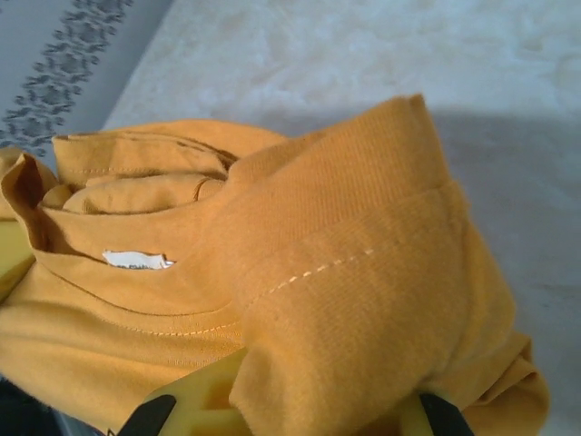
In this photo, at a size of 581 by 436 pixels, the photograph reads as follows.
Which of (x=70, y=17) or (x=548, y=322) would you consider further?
(x=70, y=17)

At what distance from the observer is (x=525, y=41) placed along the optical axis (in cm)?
21.1

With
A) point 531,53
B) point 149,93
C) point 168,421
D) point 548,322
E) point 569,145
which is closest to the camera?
point 168,421

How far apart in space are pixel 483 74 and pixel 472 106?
0.023 meters

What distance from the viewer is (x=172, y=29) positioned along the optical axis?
550 millimetres

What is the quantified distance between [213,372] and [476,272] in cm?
5.7

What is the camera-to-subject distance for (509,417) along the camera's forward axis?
135 millimetres

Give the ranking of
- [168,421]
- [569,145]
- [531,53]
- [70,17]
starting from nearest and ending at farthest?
[168,421]
[569,145]
[531,53]
[70,17]

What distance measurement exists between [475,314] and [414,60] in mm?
234

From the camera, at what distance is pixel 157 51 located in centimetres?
55.5

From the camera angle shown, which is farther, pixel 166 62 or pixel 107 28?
pixel 107 28

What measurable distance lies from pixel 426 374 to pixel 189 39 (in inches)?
21.46

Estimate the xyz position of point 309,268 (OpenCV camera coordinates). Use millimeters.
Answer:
(4, 9, 69)

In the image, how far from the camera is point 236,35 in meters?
0.422

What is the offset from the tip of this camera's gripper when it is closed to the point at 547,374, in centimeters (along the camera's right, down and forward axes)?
(10.9, 3.0, 5.7)

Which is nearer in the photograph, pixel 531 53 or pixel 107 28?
pixel 531 53

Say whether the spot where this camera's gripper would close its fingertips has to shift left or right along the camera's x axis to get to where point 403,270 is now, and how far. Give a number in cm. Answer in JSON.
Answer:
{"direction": "right", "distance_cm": 2.0}

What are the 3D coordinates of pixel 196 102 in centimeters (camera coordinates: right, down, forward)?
(-11.1, -14.1, 41.9)

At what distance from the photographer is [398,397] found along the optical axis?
6.2cm

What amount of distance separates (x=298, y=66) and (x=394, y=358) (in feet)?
1.036

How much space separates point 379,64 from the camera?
27.2 centimetres

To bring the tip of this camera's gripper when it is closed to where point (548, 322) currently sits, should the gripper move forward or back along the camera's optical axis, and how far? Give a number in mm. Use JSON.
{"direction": "forward", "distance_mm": 63}

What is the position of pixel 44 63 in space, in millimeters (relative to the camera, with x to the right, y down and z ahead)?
(-383, -248, 551)

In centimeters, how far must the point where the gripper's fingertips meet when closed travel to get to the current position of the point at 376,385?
3.6

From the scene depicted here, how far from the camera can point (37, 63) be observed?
21.44 inches

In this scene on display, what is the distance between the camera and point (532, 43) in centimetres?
20.8

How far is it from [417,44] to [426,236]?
0.788 ft
